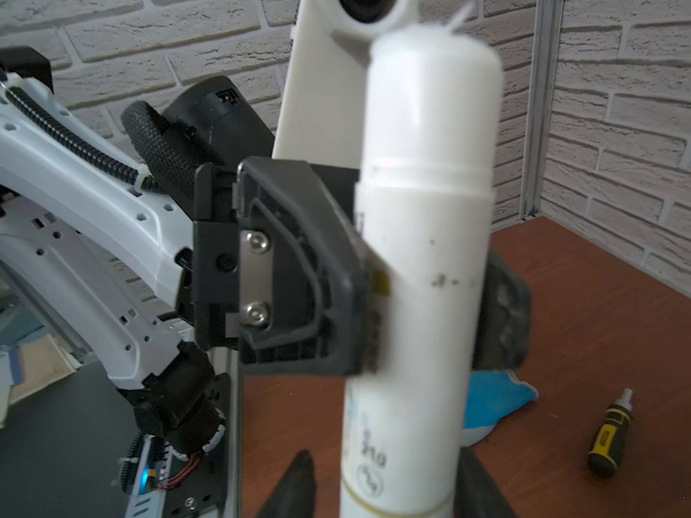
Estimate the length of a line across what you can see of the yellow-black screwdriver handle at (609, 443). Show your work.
Actual size ≈ 8.1 cm
Edges: (598, 475), (622, 407)
Apparent size = √((622 - 598)² + (475 - 407)²) = 72 px
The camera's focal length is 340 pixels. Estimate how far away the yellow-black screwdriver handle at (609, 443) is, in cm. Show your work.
Distance = focal length × actual size / apparent size = 340 × 8.1 / 72 = 38.2 cm
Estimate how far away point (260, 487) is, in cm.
41.1
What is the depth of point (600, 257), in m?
0.649
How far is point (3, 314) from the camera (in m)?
0.727
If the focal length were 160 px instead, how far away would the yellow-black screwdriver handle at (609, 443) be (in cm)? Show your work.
Distance = focal length × actual size / apparent size = 160 × 8.1 / 72 = 18.0 cm
